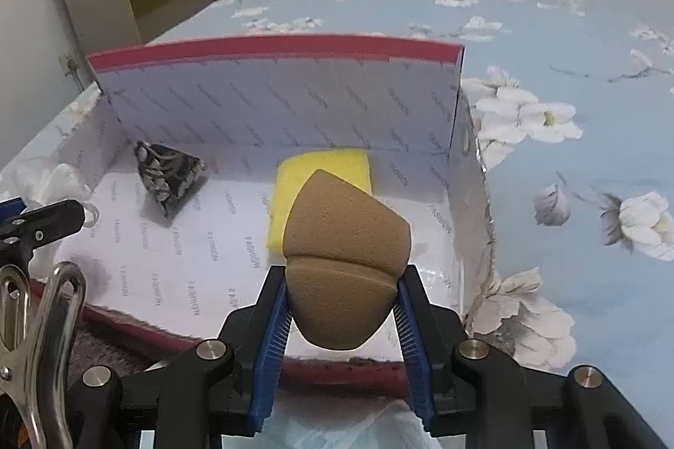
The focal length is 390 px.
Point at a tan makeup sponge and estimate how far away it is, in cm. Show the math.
Position in the image: (338, 251)
Endpoints: (280, 245), (397, 282)
Size in pixels = √((397 − 280)² + (282 − 245)²) = 123 px
Real size ≈ 3.6 cm
Depth = focal length × real size / size in pixels = 390 × 3.6 / 123 = 11.4 cm
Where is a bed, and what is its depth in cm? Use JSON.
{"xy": [627, 69], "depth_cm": 38.6}
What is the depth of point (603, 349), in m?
0.149
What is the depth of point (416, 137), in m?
0.255
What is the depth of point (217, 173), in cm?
26.6
